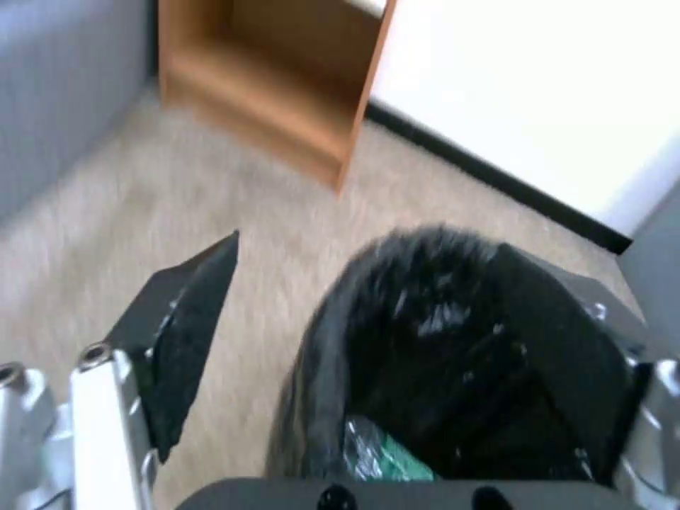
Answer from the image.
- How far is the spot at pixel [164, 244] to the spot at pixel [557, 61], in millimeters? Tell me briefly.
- About 912 mm.
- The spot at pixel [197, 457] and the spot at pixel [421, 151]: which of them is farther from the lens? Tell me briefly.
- I'd go with the spot at pixel [421, 151].
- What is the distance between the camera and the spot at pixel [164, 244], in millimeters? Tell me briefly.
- Somewhere near 512 mm.
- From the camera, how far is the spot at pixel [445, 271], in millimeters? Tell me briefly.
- It's roughly 261 mm from the lens.
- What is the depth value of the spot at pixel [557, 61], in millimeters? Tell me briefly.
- That's 829 mm.
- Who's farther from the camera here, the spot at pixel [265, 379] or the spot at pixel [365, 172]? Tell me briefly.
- I think the spot at pixel [365, 172].
